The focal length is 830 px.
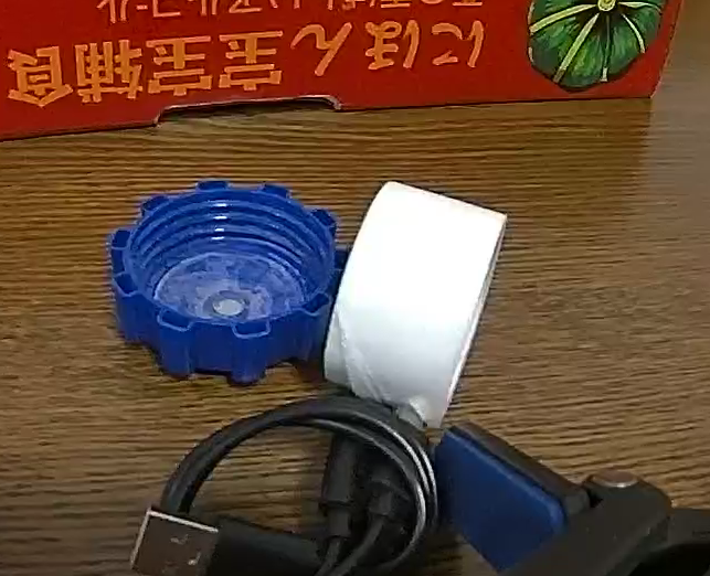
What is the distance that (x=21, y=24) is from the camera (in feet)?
0.700

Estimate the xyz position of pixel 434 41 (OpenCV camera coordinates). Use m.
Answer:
(0.027, -0.078, 0.258)

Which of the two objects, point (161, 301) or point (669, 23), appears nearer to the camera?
point (161, 301)

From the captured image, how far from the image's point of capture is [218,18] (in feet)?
0.757

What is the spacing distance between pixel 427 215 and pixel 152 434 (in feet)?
0.235

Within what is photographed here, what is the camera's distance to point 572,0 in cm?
26.0

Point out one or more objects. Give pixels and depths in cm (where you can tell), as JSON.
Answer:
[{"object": "blue toothed cap", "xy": [225, 294], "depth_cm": 18.3}, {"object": "coiled black USB cable", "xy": [308, 525]}, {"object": "red cardboard box", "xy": [203, 45], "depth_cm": 23.6}, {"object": "white tape roll", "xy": [413, 316], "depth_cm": 15.1}]

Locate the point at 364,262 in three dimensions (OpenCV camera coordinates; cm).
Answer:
(0.2, -0.5, 15.4)

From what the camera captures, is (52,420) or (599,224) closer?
(52,420)

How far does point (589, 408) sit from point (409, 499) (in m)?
0.064

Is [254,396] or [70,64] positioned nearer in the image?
[254,396]

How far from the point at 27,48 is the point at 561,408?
176 millimetres

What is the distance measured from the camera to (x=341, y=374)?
0.532 ft

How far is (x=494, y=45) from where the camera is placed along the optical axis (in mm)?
265

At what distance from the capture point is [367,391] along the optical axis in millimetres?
161

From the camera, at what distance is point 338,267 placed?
0.603 ft

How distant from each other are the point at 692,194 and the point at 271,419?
17.5cm

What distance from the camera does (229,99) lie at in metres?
0.253
